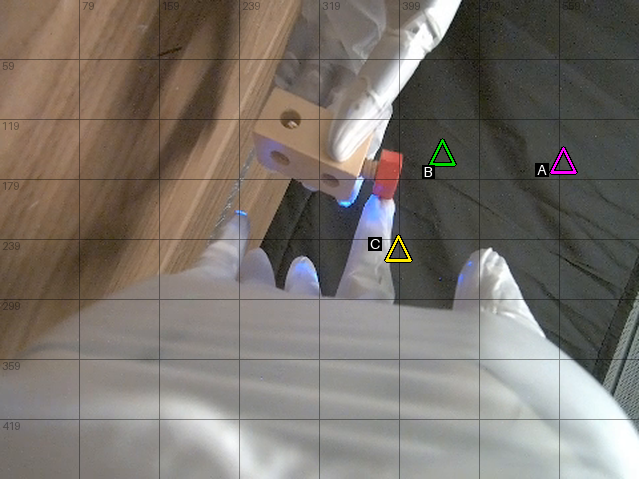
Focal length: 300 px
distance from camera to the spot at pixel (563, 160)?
66.2 cm.
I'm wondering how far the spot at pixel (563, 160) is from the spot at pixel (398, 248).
43.1 cm.
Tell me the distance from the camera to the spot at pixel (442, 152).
65.9 cm.
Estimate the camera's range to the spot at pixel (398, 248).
64.6 cm.
